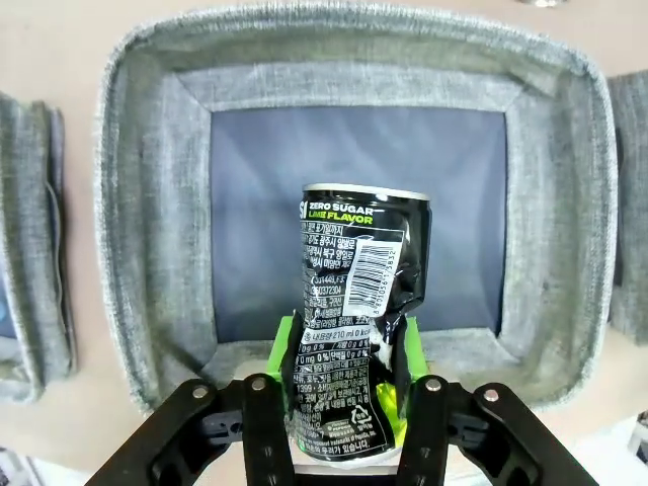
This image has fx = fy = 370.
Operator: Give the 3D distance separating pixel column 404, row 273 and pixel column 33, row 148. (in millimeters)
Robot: 248 mm
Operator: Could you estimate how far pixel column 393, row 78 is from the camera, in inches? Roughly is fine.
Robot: 9 in
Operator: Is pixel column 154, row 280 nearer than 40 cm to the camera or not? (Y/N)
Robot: Y
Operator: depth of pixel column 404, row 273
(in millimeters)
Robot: 126 mm
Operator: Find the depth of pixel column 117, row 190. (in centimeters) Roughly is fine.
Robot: 17 cm
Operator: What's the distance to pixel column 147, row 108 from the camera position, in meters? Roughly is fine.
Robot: 0.19 m
